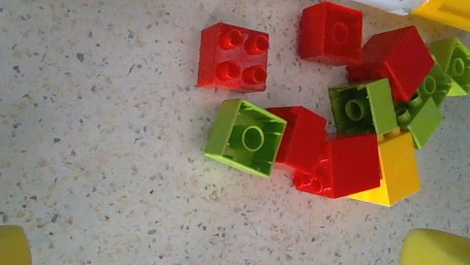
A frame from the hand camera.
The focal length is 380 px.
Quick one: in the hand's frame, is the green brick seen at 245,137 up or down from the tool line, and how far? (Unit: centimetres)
Move 2.9 cm down.

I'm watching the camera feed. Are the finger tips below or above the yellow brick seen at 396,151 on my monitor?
In the image, the finger tips are below the yellow brick seen at 396,151.

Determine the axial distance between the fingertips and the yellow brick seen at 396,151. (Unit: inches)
That'd be 4.9 in.

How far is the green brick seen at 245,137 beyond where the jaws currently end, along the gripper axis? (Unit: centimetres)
10.0 cm along the approach axis.

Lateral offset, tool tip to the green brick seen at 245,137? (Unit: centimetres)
My estimate is 1.6 cm right.

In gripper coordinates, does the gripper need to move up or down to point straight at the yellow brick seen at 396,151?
Shift down.

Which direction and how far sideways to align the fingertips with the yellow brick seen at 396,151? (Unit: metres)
I'd say 0.111 m right.

